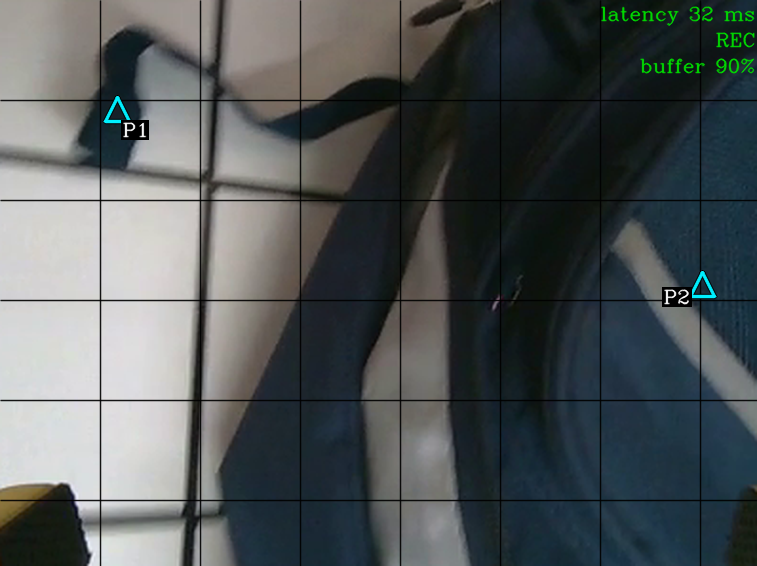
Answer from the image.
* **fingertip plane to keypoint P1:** 14.7 cm
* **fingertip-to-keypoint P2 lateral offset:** 7.9 cm right
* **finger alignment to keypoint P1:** 8.4 cm left, then 1.1 cm up
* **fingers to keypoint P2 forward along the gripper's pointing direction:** 10.4 cm
